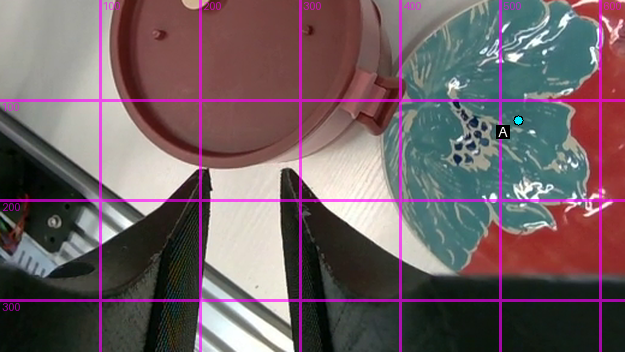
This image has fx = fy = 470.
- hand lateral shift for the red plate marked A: 7 in right
